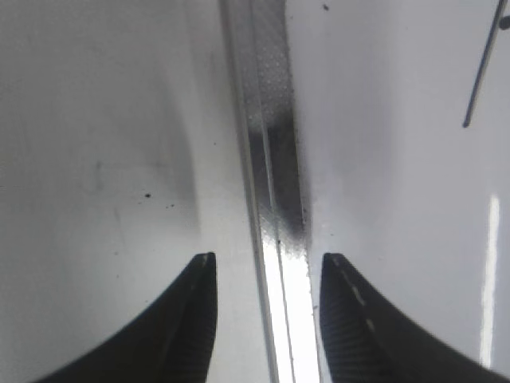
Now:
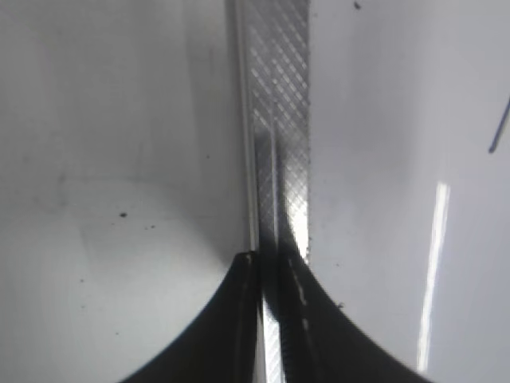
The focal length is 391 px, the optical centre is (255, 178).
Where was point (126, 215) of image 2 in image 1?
[149, 195]
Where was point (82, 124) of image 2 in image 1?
[113, 118]
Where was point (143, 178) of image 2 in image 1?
[162, 161]
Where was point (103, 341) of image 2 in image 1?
[134, 305]
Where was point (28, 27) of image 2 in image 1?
[72, 44]
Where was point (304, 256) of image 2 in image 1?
[300, 226]
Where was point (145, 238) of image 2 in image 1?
[165, 213]
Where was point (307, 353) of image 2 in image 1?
on the gripper
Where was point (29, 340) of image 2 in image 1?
[73, 303]
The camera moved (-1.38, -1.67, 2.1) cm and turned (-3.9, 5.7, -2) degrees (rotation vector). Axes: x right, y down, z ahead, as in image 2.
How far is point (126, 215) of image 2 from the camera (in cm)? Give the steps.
In image 1: (149, 195)
Lens distortion: small
Corrected for the turn = (149, 195) rotated by (3.9, -5.7, 2) degrees = (106, 164)
Shift in y = 164 − 215 = -51 px
Pixels from centre = 164 − 178 = -14 px
Depth = (focal length × move down − pixels from centre × move ahead) ÷ shift = (391 × (-1.67) − (-14) × 2.1) ÷ (-51) = (-652.97 − (-29.4)) ÷ (-51) = -623.57 ÷ (-51) = 12.2 cm
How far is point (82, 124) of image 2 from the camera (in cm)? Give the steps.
In image 1: (113, 118)
Lens distortion: small
Corrected for the turn = (113, 118) rotated by (3.9, -5.7, 2) degrees = (68, 81)
Shift in y = 81 − 124 = -43 px
Pixels from centre = 81 − 178 = -97 px
Depth = (focal length × move down − pixels from centre × move ahead) ÷ shift = (391 × (-1.67) − (-97) × 2.1) ÷ (-43) = (-652.97 − (-203.7)) ÷ (-43) = -449.27 ÷ (-43) = 10.4 cm
